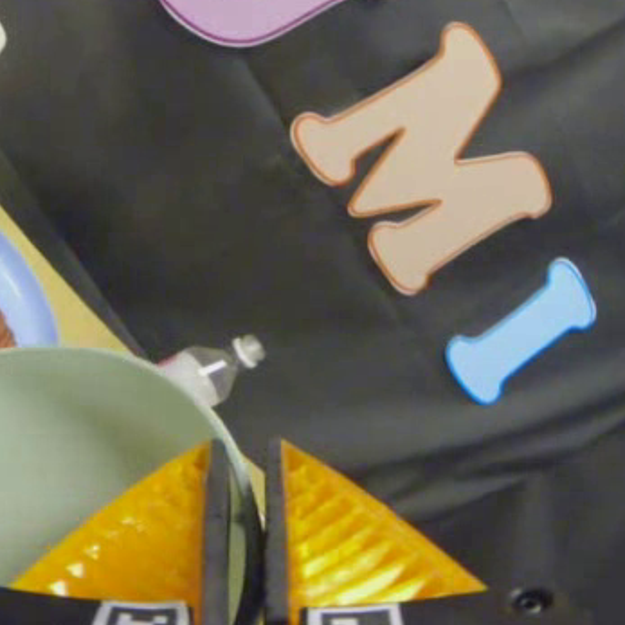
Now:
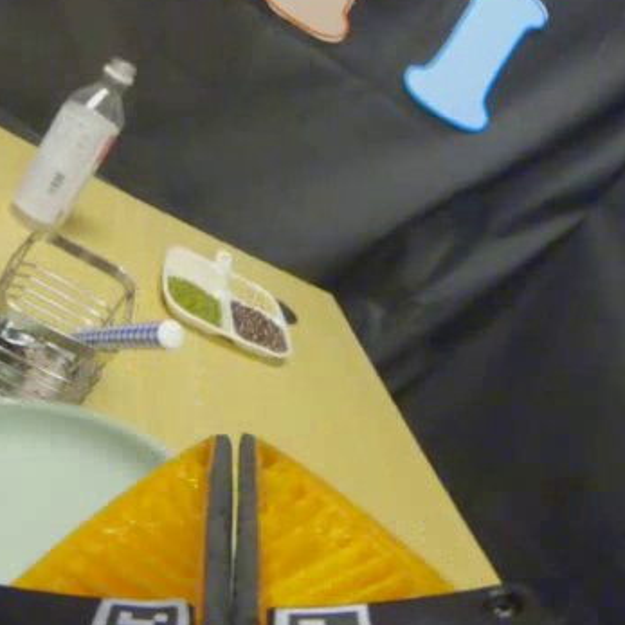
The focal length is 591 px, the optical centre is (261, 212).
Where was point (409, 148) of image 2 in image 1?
[421, 403]
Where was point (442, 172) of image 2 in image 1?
[437, 430]
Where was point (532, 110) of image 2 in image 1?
[536, 397]
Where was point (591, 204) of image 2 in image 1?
[539, 470]
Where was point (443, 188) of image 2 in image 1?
[431, 444]
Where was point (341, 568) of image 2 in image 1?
on the gripper
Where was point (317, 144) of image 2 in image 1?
[340, 379]
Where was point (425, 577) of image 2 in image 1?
on the gripper
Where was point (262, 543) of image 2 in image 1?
on the gripper
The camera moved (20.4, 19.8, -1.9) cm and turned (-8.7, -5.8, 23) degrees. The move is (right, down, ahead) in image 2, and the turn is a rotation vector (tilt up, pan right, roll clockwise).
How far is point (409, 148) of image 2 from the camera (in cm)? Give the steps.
Same point in image 1: (421, 403)
Lens distortion: too large to triangulate
Estimated depth: about 93.5 cm
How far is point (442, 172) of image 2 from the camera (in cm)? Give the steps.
Same point in image 1: (437, 430)
Lens distortion: too large to triangulate
Estimated depth: about 94.5 cm
